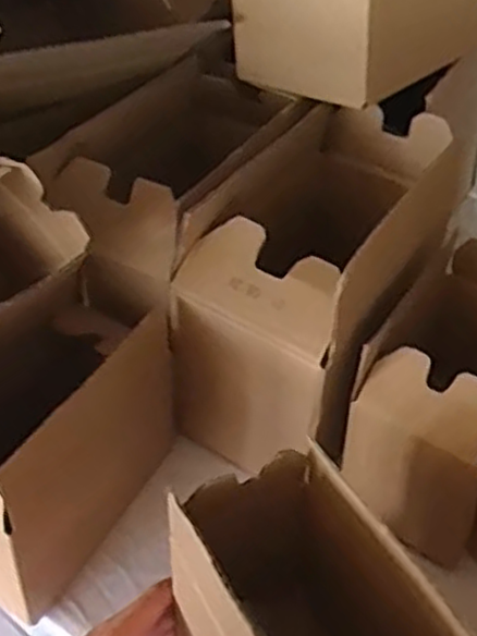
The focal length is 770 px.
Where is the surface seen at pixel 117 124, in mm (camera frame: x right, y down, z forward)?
(-101, -162, 636)

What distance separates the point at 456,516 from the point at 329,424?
10.4cm

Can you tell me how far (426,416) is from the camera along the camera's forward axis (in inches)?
20.41

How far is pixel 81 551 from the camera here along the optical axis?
0.555 meters

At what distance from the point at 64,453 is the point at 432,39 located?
45.1 centimetres

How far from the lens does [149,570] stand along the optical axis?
575 mm

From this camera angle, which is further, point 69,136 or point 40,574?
point 69,136

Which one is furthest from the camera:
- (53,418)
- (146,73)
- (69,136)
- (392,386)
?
(146,73)

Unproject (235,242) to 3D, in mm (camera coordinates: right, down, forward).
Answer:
(-2, -54, 541)

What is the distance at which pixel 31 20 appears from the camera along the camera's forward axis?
0.776 meters

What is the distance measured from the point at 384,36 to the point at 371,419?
29.7 centimetres

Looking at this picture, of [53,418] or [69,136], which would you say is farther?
[69,136]

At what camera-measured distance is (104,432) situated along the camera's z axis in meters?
0.523

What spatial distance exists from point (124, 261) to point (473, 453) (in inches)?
11.22

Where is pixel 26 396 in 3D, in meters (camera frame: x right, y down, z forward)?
(-0.153, 0.056, 0.570)

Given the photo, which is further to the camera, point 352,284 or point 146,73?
point 146,73

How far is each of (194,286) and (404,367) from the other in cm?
15.6

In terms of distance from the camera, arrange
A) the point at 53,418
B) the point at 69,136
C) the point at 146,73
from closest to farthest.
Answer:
the point at 53,418
the point at 69,136
the point at 146,73

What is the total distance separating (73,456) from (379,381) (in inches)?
8.13

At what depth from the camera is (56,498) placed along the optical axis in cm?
49.3

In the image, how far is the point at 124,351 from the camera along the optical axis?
51.4cm

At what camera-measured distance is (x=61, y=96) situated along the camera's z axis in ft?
1.985

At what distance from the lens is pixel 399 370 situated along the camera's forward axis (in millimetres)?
521
